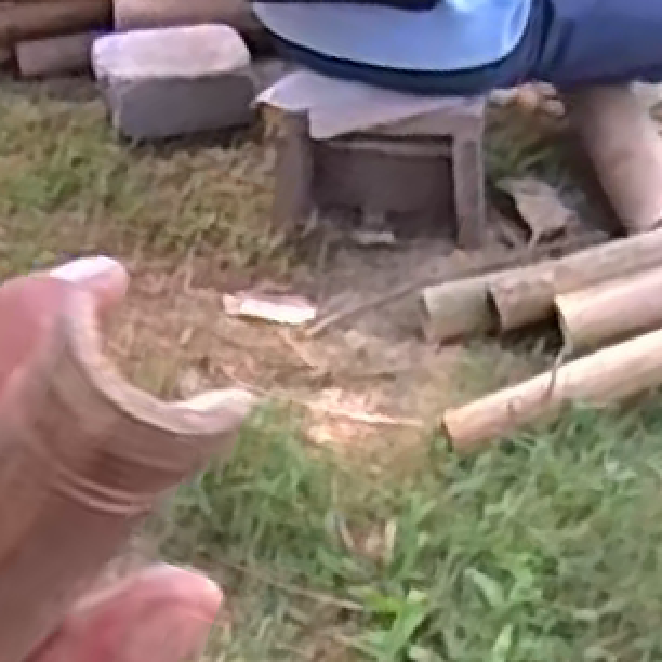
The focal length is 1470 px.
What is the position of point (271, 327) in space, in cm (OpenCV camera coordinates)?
(-6.5, -0.4, 162.6)

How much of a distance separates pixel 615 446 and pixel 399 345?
308 millimetres

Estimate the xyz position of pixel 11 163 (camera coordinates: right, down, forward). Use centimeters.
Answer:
(-43.8, -23.1, 202.3)

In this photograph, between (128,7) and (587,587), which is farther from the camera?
(128,7)

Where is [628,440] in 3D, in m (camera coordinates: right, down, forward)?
(0.270, 0.099, 1.340)

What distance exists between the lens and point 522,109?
2074 mm

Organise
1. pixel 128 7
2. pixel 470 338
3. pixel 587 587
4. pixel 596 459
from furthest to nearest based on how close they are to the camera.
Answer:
pixel 128 7 → pixel 470 338 → pixel 596 459 → pixel 587 587

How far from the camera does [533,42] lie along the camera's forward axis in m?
1.712

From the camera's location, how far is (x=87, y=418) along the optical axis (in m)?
0.208

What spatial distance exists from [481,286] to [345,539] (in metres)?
0.384

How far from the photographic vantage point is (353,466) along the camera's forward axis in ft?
4.496

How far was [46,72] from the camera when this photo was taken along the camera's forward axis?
2239 mm

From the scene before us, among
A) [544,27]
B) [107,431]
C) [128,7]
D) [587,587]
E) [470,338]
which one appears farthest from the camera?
[128,7]

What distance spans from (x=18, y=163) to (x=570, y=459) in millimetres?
1020

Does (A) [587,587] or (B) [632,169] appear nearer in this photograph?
(A) [587,587]

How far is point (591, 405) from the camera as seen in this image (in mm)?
1365

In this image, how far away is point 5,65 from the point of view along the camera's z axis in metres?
2.263

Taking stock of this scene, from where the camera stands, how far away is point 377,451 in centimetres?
139.7

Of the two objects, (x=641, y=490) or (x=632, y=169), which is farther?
(x=632, y=169)

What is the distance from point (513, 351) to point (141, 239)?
52.4 cm

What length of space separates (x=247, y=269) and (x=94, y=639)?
4.851 feet

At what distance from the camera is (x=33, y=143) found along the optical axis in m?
2.068

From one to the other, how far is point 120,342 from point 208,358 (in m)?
0.102
